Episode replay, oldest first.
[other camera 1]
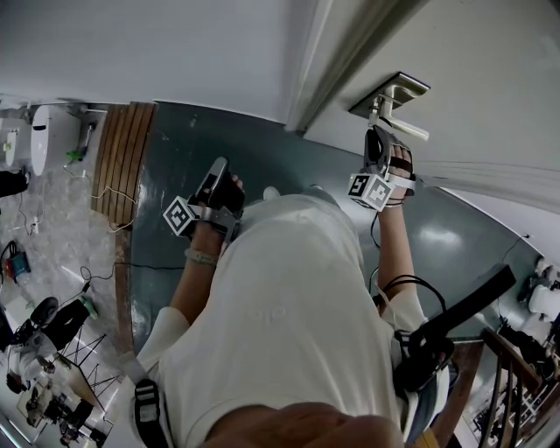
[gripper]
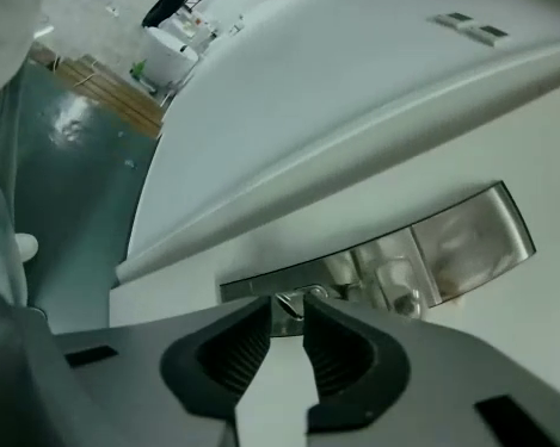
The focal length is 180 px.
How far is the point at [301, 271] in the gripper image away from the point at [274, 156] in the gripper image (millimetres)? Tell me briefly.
approx 236 mm
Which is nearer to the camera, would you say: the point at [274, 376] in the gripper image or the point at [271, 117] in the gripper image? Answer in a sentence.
The point at [274, 376] in the gripper image is in front.
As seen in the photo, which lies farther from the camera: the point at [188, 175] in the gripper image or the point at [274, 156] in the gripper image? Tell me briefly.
The point at [188, 175] in the gripper image, I'd say.
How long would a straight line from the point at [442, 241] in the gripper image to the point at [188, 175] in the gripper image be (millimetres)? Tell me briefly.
610 mm
